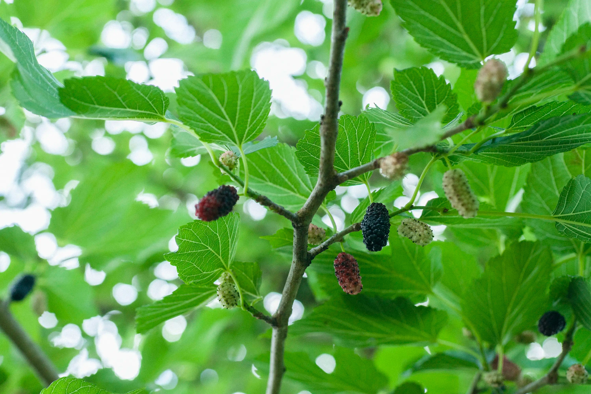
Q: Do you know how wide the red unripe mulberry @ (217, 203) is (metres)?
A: 0.012
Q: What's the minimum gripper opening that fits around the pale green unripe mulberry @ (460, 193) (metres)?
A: 0.011
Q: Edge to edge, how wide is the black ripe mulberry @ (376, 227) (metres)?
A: 0.013
